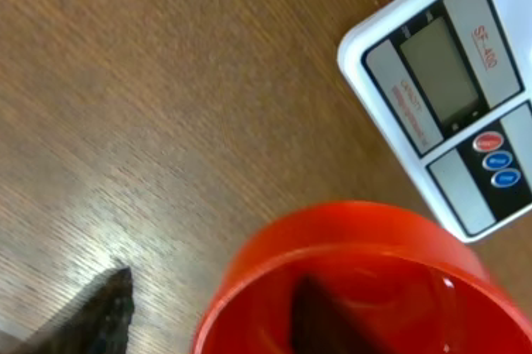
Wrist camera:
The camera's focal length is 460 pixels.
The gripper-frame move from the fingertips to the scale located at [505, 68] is 12.7 cm to the right, 0.9 cm up and 12.4 cm forward.
